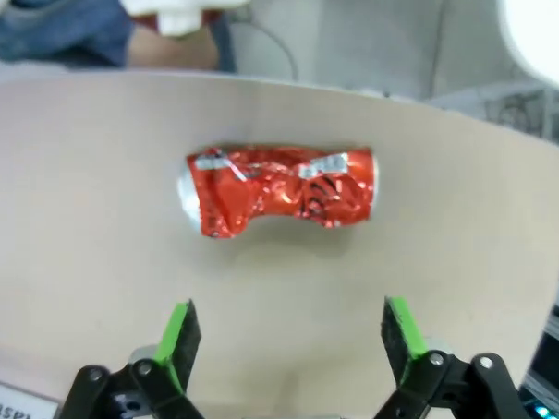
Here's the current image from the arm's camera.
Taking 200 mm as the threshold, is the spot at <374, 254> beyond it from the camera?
Yes

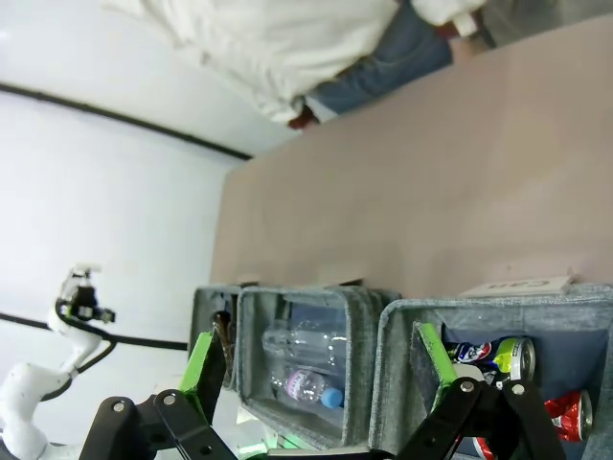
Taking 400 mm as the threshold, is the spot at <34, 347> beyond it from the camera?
Yes

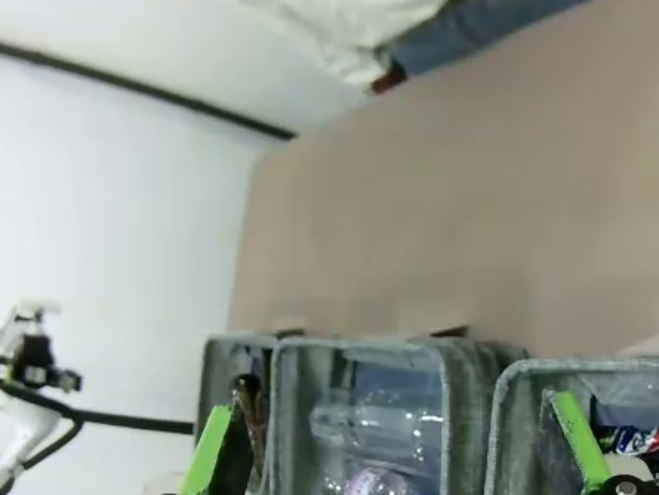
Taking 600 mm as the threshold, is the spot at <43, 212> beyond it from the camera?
Yes

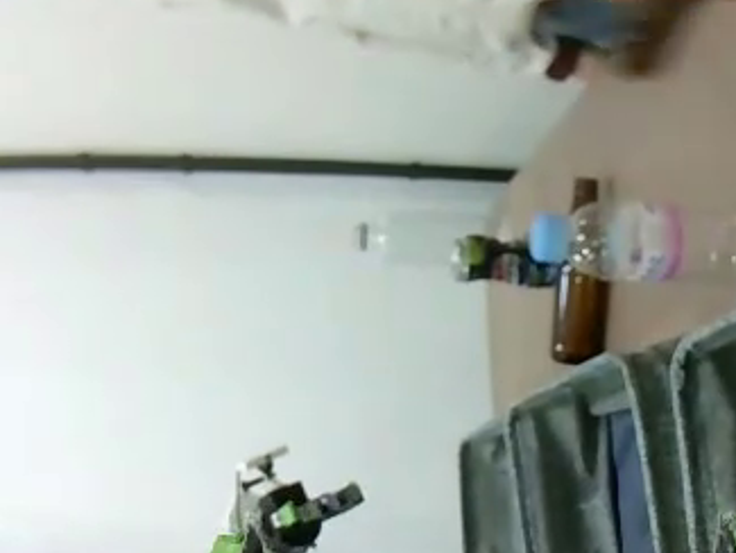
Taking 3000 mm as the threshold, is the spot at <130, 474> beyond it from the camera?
No

